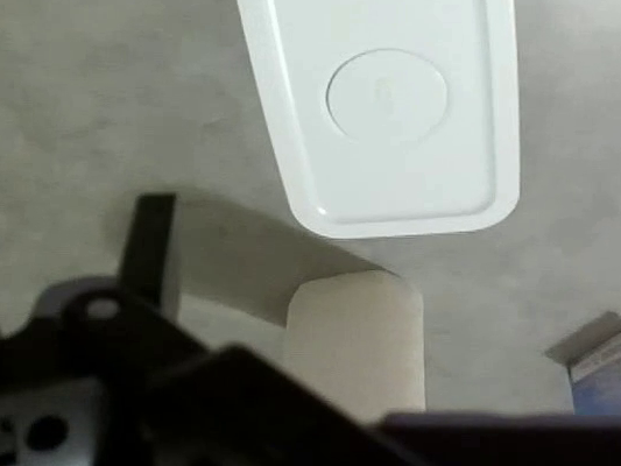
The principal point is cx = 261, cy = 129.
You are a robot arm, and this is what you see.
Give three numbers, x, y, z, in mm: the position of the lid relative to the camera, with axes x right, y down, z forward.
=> (47, -49, 337)
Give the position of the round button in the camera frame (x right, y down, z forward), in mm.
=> (54, -18, 361)
